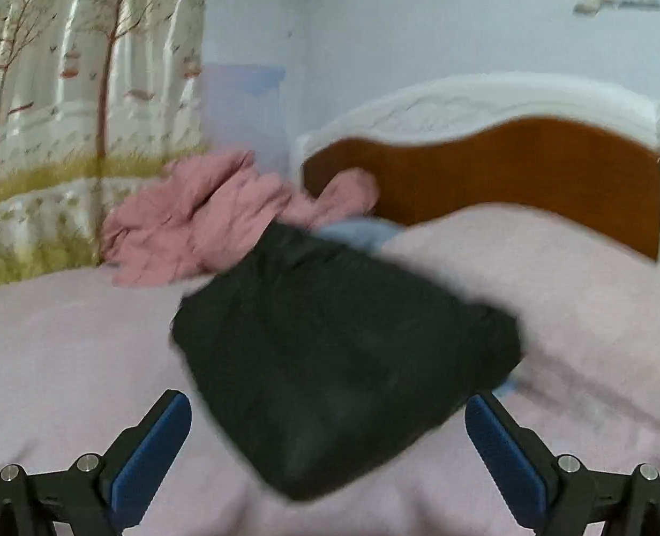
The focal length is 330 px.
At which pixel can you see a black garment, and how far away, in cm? (340, 364), 23 centimetres
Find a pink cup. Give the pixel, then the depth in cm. I can't spot any pink cup.
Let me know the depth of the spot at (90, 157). The depth of the spot at (90, 157) is 92 centimetres.
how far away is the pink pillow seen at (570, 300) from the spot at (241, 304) In the real scene, the spot at (241, 304) and the pink pillow seen at (570, 300) are separated by 34 centimetres, point to point.
